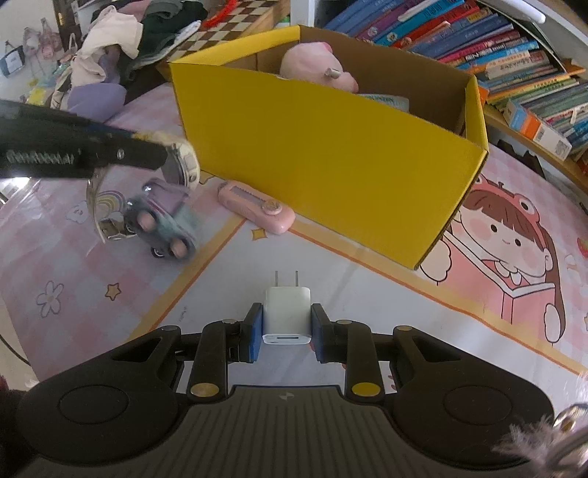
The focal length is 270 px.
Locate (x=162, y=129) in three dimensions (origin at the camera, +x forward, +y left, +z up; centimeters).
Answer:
(32.4, 16.7, 15.8)

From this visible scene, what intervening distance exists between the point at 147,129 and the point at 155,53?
0.234 meters

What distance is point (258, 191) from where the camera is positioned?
0.227 metres

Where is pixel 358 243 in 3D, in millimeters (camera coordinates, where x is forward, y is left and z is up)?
(215, -59, 1)

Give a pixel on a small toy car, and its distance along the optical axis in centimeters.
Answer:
(165, 221), 17.0 centimeters

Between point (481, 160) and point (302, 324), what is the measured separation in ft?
0.414

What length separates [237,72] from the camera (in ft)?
0.502

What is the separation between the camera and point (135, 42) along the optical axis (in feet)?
1.140

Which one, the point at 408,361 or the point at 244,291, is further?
the point at 244,291

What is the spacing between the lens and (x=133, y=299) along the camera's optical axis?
0.184 meters

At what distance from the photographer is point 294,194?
0.701ft

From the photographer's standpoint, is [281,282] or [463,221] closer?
[281,282]

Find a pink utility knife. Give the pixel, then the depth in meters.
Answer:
(257,210), 0.217 meters

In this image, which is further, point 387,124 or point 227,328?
point 387,124

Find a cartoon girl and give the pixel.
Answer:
(515,235)

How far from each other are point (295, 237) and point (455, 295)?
14.1 centimetres

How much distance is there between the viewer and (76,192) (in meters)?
0.257

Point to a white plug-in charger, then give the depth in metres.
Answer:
(287,313), 0.135 metres

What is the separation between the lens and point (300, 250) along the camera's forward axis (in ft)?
0.696

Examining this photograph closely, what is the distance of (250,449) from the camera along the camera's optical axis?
0.121ft

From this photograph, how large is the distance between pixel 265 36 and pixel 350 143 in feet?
0.678
